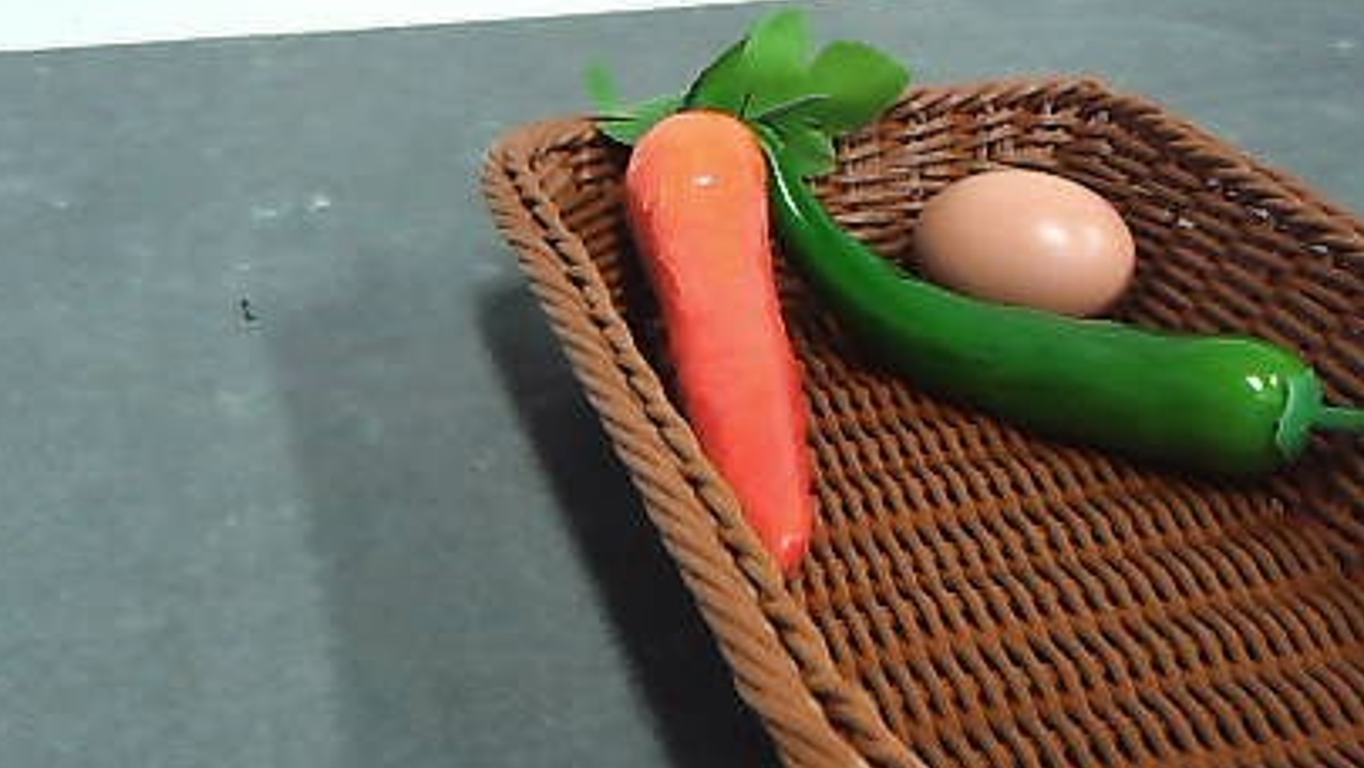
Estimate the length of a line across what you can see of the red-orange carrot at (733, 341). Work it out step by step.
Actual span ~ 2.9 cm
Opposite edges: (668, 353), (787, 333)
Span in pixels = sqrt((787 - 668)**2 + (353 - 333)**2) = 121 px
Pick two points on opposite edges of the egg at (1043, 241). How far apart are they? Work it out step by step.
Actual span ~ 5.9 cm
Opposite edges: (916, 219), (1132, 257)
Span in pixels = sqrt((1132 - 916)**2 + (257 - 219)**2) = 219 px
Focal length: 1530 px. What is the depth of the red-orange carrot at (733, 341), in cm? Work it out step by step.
Distance from the camera = focal length * actual span / span in pixels = 1530 * 2.9 / 121 = 36.7 cm
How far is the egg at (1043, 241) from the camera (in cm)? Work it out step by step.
Distance from the camera = focal length * actual span / span in pixels = 1530 * 5.9 / 219 = 41.2 cm
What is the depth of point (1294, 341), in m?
0.375
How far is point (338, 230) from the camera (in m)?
0.542
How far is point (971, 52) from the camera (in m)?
0.705
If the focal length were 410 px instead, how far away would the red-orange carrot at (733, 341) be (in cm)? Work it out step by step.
Distance from the camera = focal length * actual span / span in pixels = 410 * 2.9 / 121 = 9.8 cm
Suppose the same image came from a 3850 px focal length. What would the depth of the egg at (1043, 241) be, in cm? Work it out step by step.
Distance from the camera = focal length * actual span / span in pixels = 3850 * 5.9 / 219 = 103.7 cm
